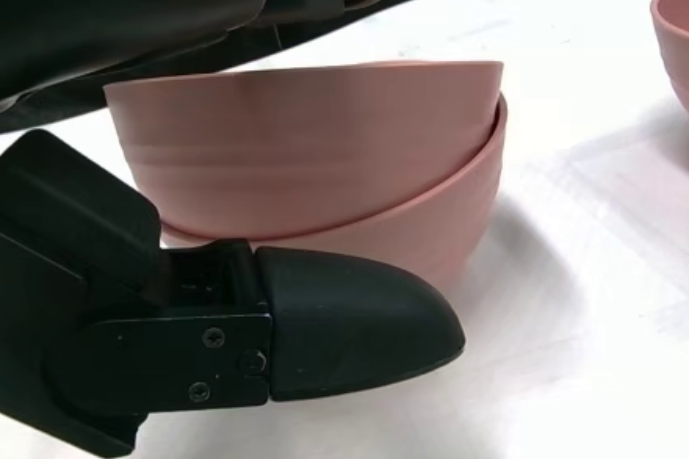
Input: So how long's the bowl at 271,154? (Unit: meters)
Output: Roughly 0.091 metres
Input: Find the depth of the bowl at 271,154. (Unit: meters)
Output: Roughly 0.134 metres
